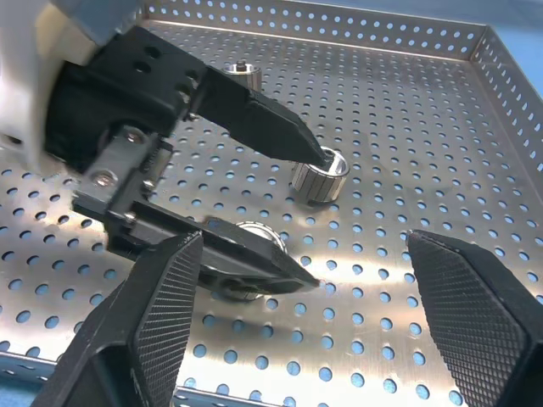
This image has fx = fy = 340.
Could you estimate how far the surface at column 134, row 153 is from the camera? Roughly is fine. 11 centimeters
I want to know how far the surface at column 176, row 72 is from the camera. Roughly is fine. 13 centimeters
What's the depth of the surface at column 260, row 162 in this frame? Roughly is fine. 26 centimeters
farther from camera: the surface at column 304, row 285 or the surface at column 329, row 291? the surface at column 329, row 291
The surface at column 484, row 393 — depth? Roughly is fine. 7 centimeters
